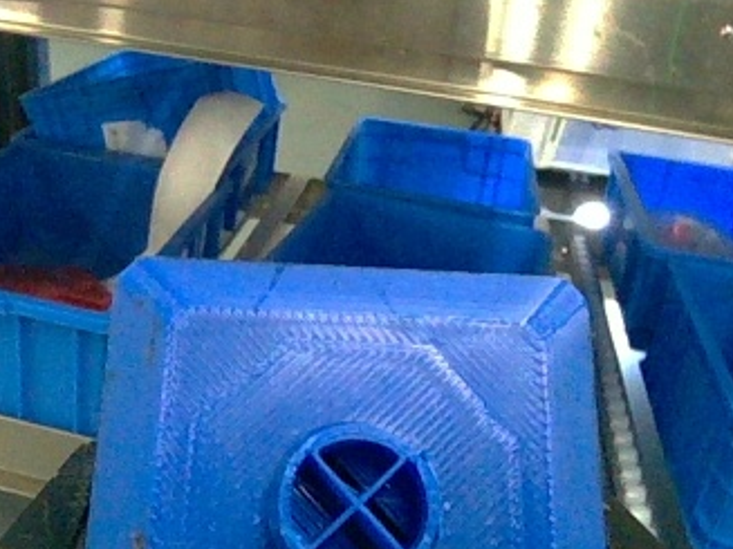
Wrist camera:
point x=3, y=547 distance from viewpoint (metres): 0.07
straight-line distance point x=3, y=547 to point x=548, y=420 (metres): 0.04
d_depth(point x=240, y=205, point x=207, y=227) (metres): 0.41
nearer of point x=135, y=229 and point x=548, y=420: point x=548, y=420
